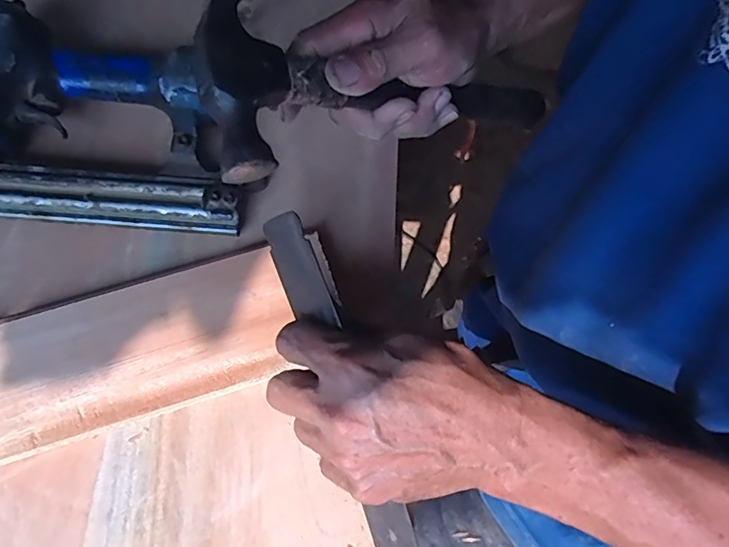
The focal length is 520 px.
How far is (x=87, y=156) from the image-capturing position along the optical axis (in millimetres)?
388

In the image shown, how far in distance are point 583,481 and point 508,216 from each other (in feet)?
0.633

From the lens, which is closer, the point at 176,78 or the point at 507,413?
the point at 507,413

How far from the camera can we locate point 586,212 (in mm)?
279

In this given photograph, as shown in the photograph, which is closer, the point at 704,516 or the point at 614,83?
the point at 704,516

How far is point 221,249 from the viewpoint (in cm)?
36.5

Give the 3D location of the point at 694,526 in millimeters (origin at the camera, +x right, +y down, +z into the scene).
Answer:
(139, 107, 231)

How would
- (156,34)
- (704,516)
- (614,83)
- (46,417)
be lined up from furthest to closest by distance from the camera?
(156,34) → (46,417) → (614,83) → (704,516)

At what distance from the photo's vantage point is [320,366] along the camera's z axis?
24.7 cm

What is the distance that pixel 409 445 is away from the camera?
9.49 inches

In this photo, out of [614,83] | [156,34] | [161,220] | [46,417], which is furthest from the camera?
[156,34]

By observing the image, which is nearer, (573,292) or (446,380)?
(446,380)

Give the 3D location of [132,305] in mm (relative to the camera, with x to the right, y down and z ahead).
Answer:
(-152, 21, 330)

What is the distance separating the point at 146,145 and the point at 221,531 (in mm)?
282

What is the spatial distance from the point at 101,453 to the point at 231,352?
102mm

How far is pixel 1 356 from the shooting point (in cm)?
31.4

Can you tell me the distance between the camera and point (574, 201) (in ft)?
0.968

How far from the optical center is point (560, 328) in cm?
32.7

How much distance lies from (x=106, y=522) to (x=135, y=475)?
0.030 meters

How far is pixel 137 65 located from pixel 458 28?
227 mm

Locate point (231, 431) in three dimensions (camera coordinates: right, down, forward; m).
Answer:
(-0.084, 0.099, 0.320)

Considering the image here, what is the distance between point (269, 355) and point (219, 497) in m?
0.089

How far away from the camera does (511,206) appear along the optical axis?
1.236ft
